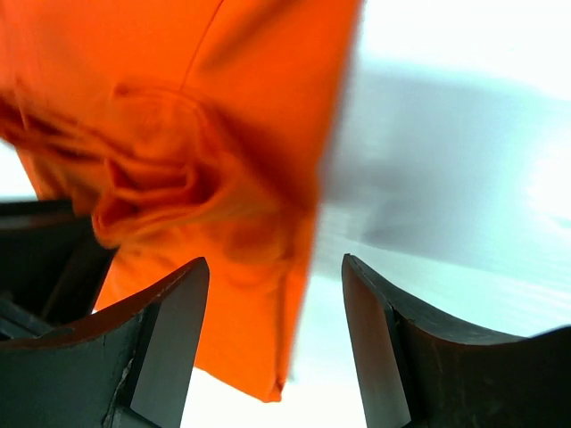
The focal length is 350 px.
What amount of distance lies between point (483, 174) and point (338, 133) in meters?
0.052

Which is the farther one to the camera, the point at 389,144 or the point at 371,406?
the point at 389,144

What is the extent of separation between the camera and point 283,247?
0.166 meters

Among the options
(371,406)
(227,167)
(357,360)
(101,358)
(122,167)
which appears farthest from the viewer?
(122,167)

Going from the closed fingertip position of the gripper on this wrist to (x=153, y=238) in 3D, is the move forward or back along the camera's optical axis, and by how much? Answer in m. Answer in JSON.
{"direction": "forward", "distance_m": 0.037}

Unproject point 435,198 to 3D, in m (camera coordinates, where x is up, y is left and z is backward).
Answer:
(0.007, -0.056, -0.132)

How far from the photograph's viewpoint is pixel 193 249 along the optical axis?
0.587 ft

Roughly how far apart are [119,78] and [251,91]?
6.1 centimetres

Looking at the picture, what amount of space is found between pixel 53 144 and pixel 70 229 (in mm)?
48

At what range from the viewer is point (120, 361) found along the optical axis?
7.2 centimetres

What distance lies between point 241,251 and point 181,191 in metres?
0.040

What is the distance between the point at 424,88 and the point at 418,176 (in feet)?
0.105

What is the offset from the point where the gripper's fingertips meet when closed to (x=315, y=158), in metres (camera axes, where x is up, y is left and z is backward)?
(0.042, -0.016, 0.009)

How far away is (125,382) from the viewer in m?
0.074

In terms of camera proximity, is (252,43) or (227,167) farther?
(227,167)

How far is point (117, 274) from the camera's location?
0.213 m

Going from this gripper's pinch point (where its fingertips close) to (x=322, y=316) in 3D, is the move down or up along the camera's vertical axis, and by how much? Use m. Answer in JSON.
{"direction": "down", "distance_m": 0.037}

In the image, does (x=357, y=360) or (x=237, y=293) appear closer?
(x=357, y=360)

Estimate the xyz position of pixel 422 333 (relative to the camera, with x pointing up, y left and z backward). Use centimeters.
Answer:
(-2.3, -2.7, -6.9)

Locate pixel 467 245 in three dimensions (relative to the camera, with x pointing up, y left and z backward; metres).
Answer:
(-0.011, -0.070, -0.137)

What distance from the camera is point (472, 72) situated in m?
0.106

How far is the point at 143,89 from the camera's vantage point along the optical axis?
146 millimetres

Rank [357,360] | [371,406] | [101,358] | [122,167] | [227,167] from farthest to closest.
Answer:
[122,167] > [227,167] > [357,360] > [371,406] > [101,358]

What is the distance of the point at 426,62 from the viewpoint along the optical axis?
11.0 cm

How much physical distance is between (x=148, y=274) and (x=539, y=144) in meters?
0.194

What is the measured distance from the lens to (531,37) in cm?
9.6

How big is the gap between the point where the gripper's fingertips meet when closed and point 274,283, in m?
0.036
